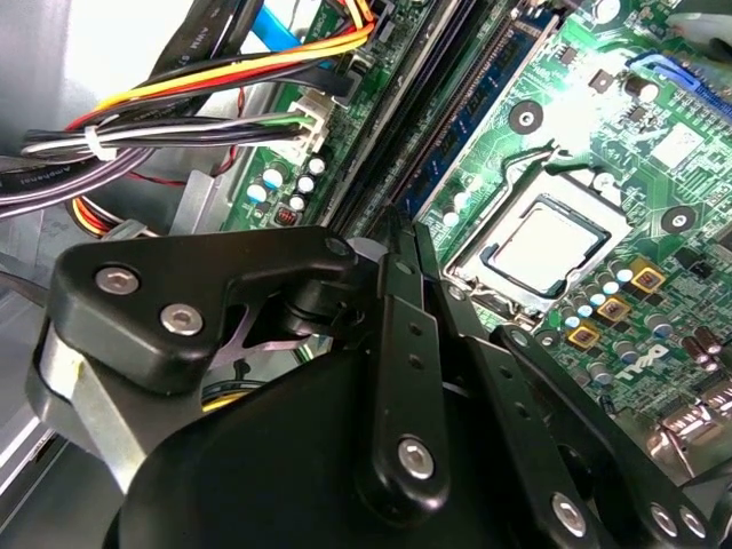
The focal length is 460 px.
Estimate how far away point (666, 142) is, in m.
0.160
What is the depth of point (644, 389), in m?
0.224
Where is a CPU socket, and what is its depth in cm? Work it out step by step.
Position in the image: (553, 229)
Endpoints: (486, 306), (592, 179)
Size in the image = sqrt((592 - 486)^2 + (306 - 179)^2) = 165 px
True size ≈ 6.7 cm
Distance = focal length * true size / size in the image = 460 * 6.7 / 165 = 18.7 cm
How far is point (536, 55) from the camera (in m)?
0.149
